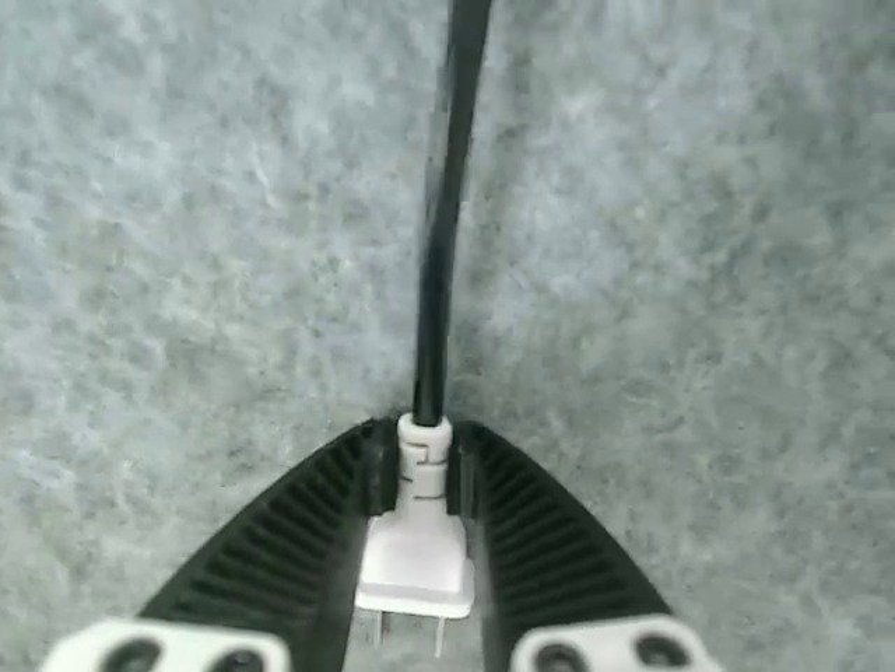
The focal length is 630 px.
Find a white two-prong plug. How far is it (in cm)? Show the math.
Location: (417, 573)
Edge pixels: (411, 614), (447, 421)
Size in pixels = √((447 - 411)² + (614 - 421)²) = 196 px
Physical size ≈ 3.9 cm
Distance from the camera = focal length × physical size / size in pixels = 630 × 3.9 / 196 = 12.5 cm
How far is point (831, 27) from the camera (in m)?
0.098
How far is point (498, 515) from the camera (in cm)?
9.8
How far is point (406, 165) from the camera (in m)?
0.102
